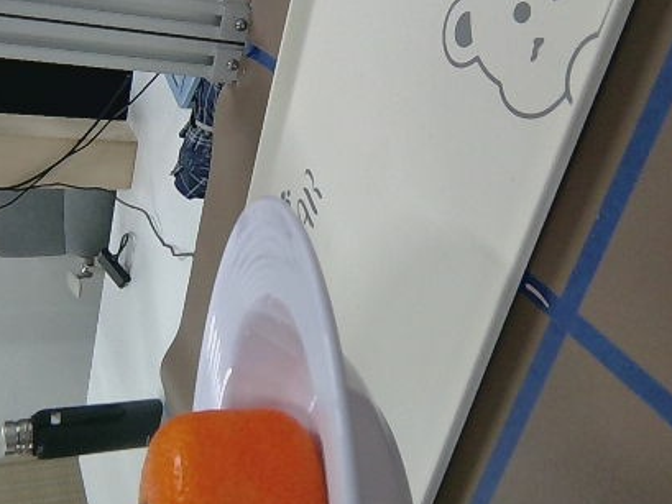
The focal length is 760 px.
> From this vantage point, how far off is the point at (414, 476)?
401 millimeters
> Range to the point at (635, 156)?
287 millimeters
> Farther one, the point at (345, 237) or the point at (607, 77)?
The point at (345, 237)
> Which has the lower depth value, the point at (89, 7) or the point at (612, 361)?
The point at (612, 361)
